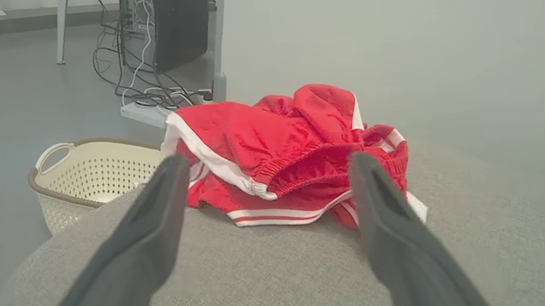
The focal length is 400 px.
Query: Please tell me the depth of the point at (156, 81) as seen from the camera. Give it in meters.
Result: about 1.784 m
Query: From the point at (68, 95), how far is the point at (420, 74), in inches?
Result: about 53.0 in
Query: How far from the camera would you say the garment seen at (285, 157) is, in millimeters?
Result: about 346 mm
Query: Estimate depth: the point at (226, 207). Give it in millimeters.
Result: about 351 mm
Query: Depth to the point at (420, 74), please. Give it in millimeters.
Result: about 811 mm
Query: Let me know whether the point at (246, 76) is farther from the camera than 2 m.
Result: no
